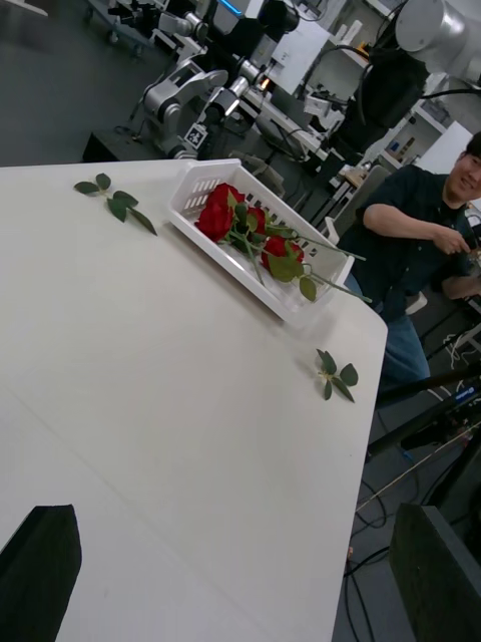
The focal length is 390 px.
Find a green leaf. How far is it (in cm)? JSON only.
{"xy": [350, 375], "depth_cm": 75.7}
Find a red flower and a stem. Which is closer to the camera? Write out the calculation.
Red flower: pixel (214, 222), depth ≈ 77.5 cm
Stem: pixel (316, 277), depth ≈ 86.1 cm
Compare the depths: 77.5 < 86.1
Answer: red flower
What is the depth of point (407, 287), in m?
1.374
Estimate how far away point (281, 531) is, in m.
0.446
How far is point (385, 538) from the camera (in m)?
1.689
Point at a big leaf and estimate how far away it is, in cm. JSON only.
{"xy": [328, 362], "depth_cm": 73.8}
